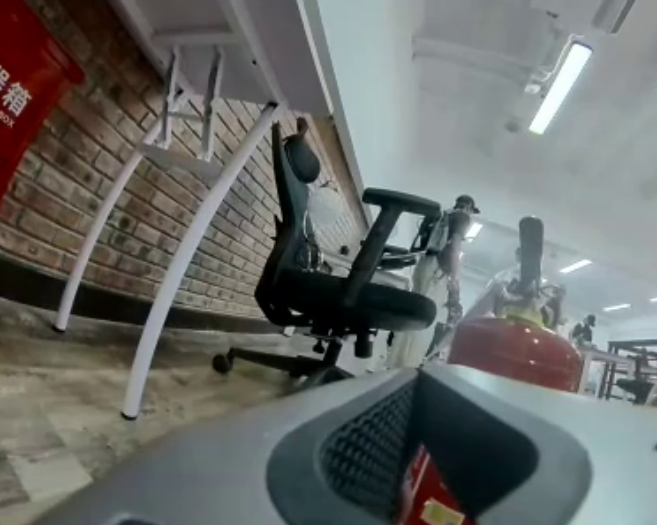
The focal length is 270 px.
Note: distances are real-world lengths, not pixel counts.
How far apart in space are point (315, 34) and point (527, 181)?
3.567 meters

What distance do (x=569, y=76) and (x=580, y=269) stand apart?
3.932m

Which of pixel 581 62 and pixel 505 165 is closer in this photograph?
pixel 581 62

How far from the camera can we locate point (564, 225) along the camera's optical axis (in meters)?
3.295

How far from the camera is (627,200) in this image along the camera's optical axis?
2.138 metres

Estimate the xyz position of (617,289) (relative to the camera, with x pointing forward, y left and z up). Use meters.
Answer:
(3.229, -5.445, -0.713)

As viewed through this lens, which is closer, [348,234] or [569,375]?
[569,375]

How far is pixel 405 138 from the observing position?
3001 millimetres

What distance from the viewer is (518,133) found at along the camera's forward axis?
2499 millimetres

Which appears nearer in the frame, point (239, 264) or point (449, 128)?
point (239, 264)

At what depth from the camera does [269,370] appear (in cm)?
116.4

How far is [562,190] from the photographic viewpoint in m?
2.770

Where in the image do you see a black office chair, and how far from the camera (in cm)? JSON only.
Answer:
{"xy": [322, 285], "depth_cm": 76.2}

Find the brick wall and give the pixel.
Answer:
(76, 170)

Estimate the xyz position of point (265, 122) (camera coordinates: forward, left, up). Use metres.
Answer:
(0.551, 0.148, 0.293)

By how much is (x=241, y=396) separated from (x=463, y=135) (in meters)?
3.654

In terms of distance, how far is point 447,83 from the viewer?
2466 mm

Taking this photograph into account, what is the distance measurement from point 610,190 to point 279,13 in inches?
171.42

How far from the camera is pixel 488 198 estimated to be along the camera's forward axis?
149.67 inches
